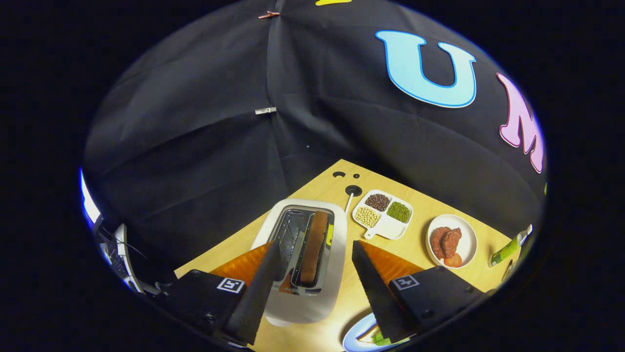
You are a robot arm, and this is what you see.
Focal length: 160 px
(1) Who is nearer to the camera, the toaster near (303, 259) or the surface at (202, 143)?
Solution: The toaster near (303, 259).
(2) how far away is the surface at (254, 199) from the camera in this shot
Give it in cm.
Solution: Approx. 82.2 cm.
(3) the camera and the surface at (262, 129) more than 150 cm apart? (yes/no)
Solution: No.
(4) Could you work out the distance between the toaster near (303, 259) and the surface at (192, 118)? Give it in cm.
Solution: Approx. 65.1 cm.
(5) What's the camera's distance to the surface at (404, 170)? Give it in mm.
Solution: Approx. 542 mm.
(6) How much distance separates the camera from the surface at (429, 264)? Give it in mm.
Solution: Approx. 273 mm.
